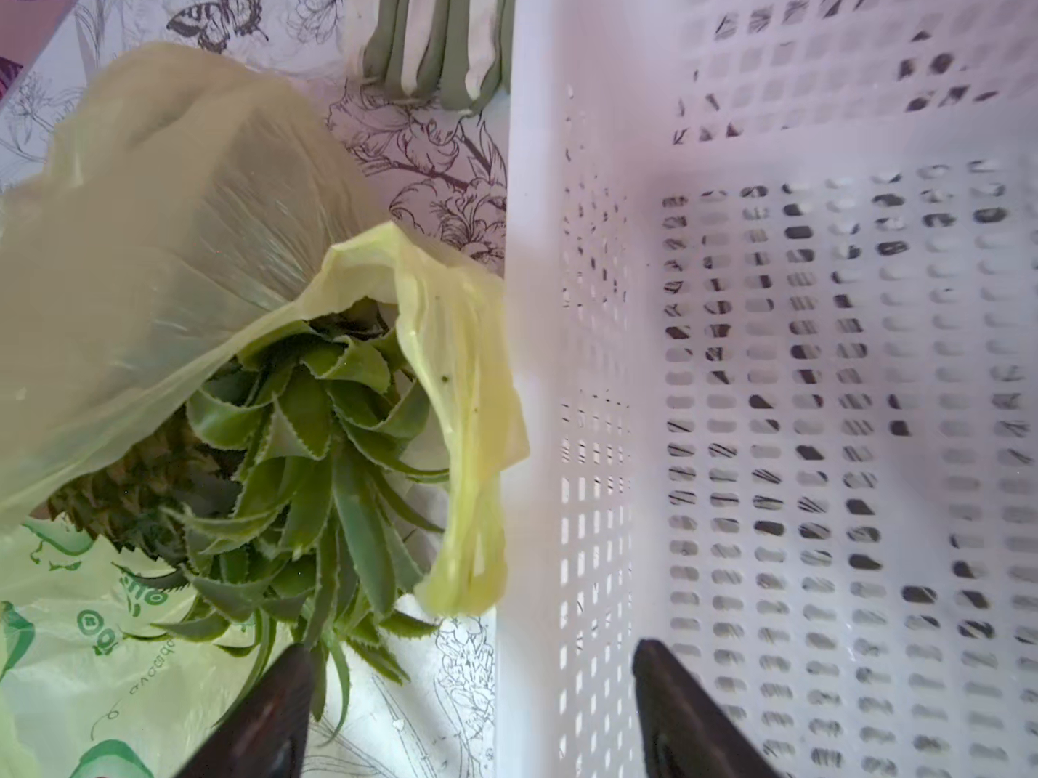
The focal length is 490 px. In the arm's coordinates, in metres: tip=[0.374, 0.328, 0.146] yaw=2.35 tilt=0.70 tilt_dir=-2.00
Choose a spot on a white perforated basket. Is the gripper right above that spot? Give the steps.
White perforated basket: pixel (844, 192)
Spot straight below the gripper: (506, 634)
Error right in the picture ≈ 0.123 m
Error up in the picture ≈ 0.149 m
Picture right, in the arm's axes = (cos(yaw), sin(yaw)) = (cos(2.35), sin(2.35)) = (-0.703, 0.711)
Picture up, in the arm's axes = (-sin(yaw), cos(yaw)) = (-0.711, -0.703)
Move = error right × picture right + error up × picture up = 0.123 × (-0.703, 0.711) + 0.149 × (-0.711, -0.703) = (-0.192, -0.017) m
Goal = tip + move = (0.374, 0.328) + (-0.192, -0.017) = (0.182, 0.311) m
Distance to move = √((-0.192)² + (-0.017)²) = 0.193 m
Lined up (within 0.02 m)? 0.193 ≥ 0.02, so no
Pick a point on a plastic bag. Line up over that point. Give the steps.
Plastic bag: pixel (161, 249)
Spot straight below the gripper: (506, 634)
Error right in the picture ≈ -0.100 m
Error up in the picture ≈ 0.097 m
Picture right, in the arm's axes = (cos(yaw), sin(yaw)) = (cos(2.35), sin(2.35)) = (-0.703, 0.711)
Picture up, in the arm's axes = (-sin(yaw), cos(yaw)) = (-0.711, -0.703)
Move = error right × picture right + error up × picture up = -0.100 × (-0.703, 0.711) + 0.097 × (-0.711, -0.703) = (0.001, -0.139) m
Goal = tip + move = (0.374, 0.328) + (0.001, -0.139) = (0.375, 0.189) m
Distance to move = √(0.001² + (-0.139)²) = 0.139 m
Lined up to begin with (within 0.02 m)? 0.139 ≥ 0.02, so no
